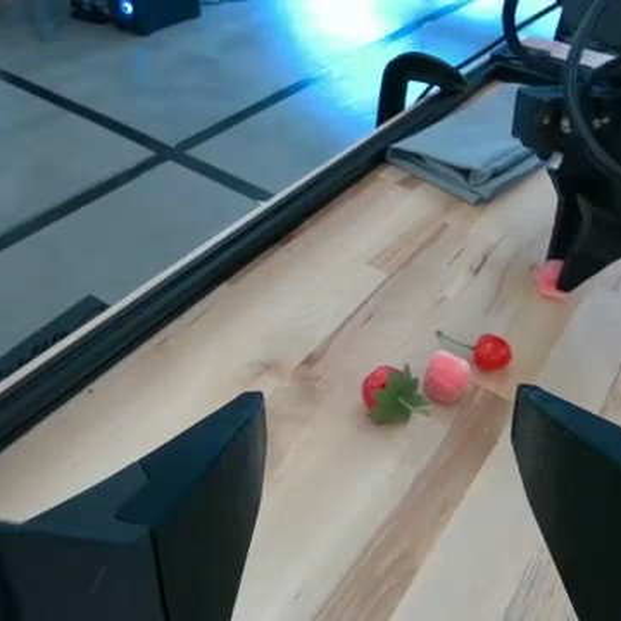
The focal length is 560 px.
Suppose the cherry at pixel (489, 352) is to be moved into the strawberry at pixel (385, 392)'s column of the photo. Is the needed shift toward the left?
Yes.
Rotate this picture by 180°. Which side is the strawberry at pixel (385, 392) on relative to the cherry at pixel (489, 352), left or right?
Right.
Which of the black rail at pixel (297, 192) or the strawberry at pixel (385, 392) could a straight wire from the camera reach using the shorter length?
The strawberry.
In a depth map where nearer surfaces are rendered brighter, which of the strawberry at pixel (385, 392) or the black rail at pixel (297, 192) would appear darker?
The black rail.
